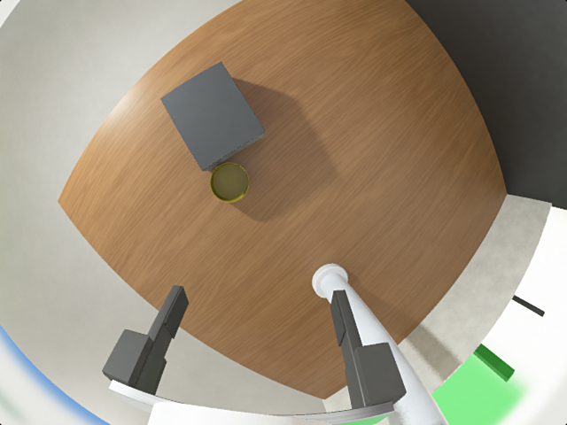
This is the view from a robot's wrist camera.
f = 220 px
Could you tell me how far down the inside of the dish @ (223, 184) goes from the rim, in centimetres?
3.0
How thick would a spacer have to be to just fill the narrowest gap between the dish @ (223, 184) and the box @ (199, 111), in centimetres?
0.5
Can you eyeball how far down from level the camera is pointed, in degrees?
76
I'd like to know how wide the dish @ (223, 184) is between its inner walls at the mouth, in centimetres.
7.5
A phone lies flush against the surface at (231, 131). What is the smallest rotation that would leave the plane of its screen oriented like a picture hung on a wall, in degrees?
90
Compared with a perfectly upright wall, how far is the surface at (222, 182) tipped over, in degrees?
90
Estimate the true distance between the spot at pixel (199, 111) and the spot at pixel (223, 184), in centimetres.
15.9
